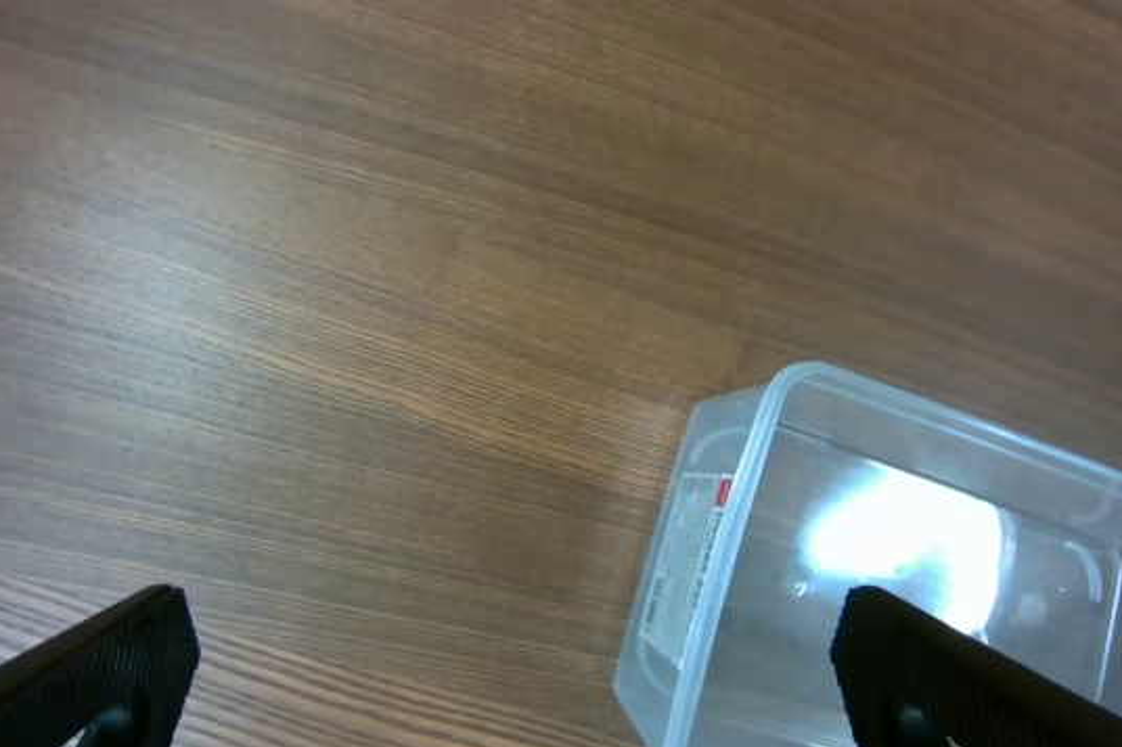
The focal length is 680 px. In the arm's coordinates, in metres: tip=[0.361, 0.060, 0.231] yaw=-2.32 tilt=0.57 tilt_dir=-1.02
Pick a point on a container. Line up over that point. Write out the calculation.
Container: pixel (846, 488)
Where the gripper would land: (435, 491)
Error right in the picture ~ 0.228 m
Error up in the picture ~ 0.000 m
Picture right, in the arm's axes = (cos(yaw), sin(yaw)) = (cos(-2.32), sin(-2.32)) = (-0.681, -0.732)
Picture up, in the arm's axes = (-sin(yaw), cos(yaw)) = (0.732, -0.681)
Move = error right * picture right + error up * picture up = 0.228 * (-0.681, -0.732) + 0.000 * (0.732, -0.681) = (-0.155, -0.167) m
New position = tip + move = (0.361, 0.060) + (-0.155, -0.167) = (0.206, -0.107) m
Length of the move = sqrt((-0.155)**2 + (-0.167)**2) = 0.228 m
Lined up before moving (within 0.02 m)? 0.228 >= 0.02, so no
